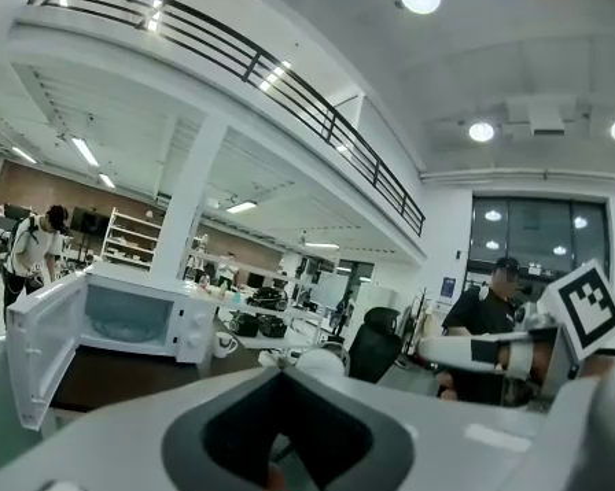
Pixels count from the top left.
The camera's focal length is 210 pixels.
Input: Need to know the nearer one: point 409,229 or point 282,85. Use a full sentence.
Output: Between point 409,229 and point 282,85, the one more in the foreground is point 282,85.
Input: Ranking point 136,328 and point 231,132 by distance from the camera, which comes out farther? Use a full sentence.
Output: Seen from the camera, of point 136,328 and point 231,132 the further one is point 231,132.
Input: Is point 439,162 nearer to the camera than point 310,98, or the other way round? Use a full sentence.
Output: Of point 310,98 and point 439,162, the shallower in depth is point 310,98.
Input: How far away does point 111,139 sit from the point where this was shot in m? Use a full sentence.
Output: Point 111,139 appears at a camera distance of 2.36m.
